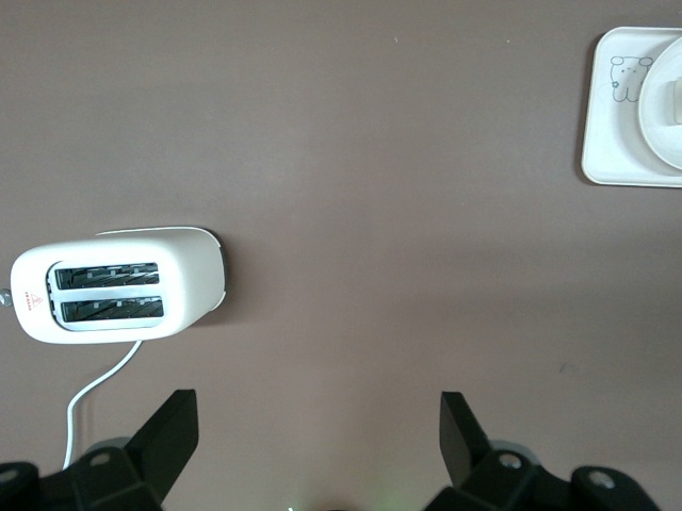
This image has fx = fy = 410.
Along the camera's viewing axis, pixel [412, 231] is 64 cm out.
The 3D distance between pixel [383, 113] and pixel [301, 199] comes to 18 cm.
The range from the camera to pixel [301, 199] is 63 cm.
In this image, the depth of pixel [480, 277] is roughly 65 cm.
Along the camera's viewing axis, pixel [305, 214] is 64 cm out.
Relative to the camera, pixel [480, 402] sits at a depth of 68 cm.
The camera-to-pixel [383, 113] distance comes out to 61 cm.
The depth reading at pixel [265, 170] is 63 cm.
